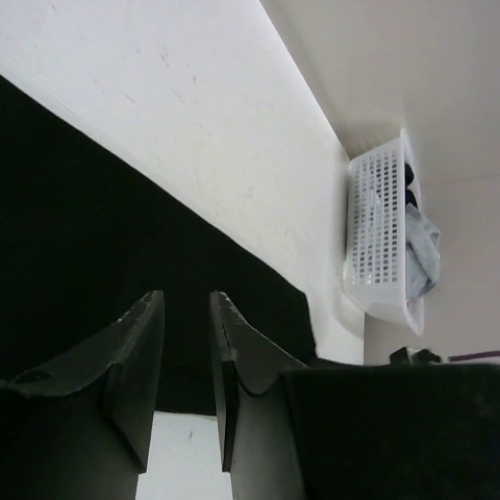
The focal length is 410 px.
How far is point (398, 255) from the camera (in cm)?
65.3
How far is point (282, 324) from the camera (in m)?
0.500
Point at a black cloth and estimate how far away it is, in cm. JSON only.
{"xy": [49, 236], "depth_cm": 24.4}
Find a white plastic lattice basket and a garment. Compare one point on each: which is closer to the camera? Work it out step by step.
White plastic lattice basket: pixel (375, 268), depth ≈ 67.8 cm
Garment: pixel (424, 268), depth ≈ 78.3 cm
Comparison: 67.8 < 78.3
Answer: white plastic lattice basket
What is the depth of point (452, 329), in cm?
78.9
